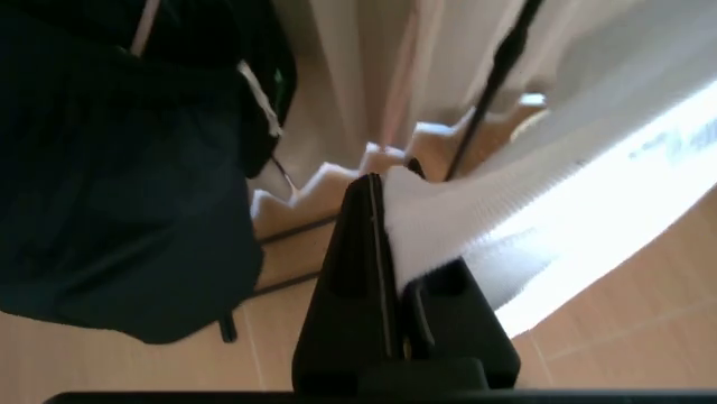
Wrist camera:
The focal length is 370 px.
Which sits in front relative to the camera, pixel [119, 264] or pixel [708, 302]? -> Pixel [119, 264].
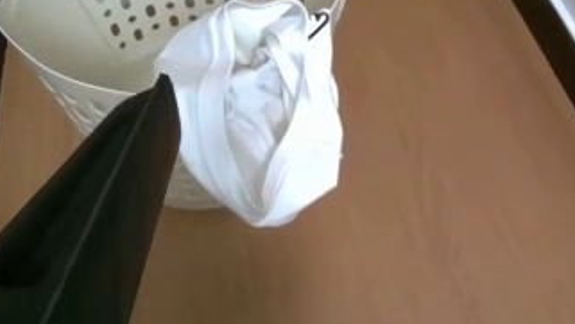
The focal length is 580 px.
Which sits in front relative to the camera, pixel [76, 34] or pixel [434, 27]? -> Pixel [76, 34].
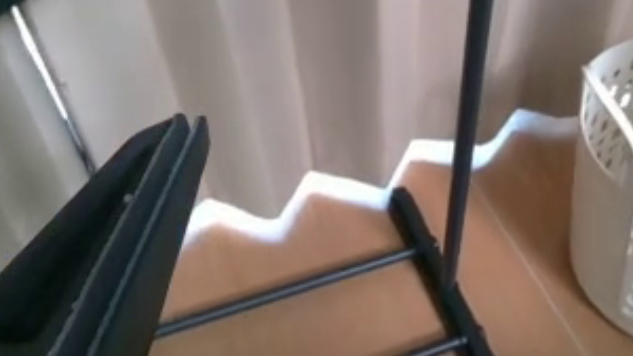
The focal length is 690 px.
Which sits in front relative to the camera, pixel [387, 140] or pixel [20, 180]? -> Pixel [20, 180].
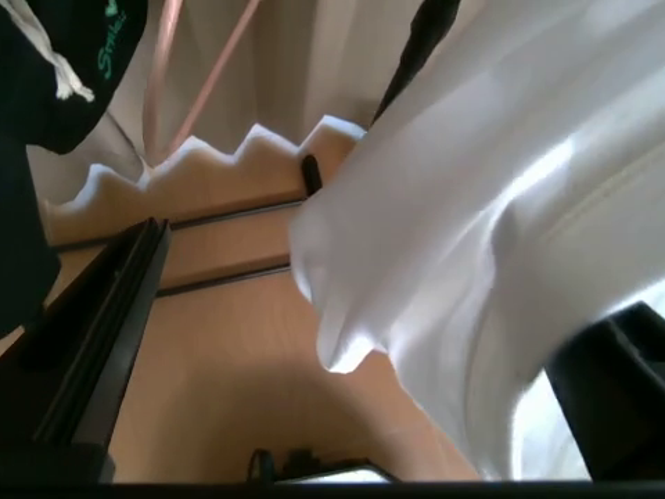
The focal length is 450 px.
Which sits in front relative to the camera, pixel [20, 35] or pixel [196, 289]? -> Pixel [20, 35].
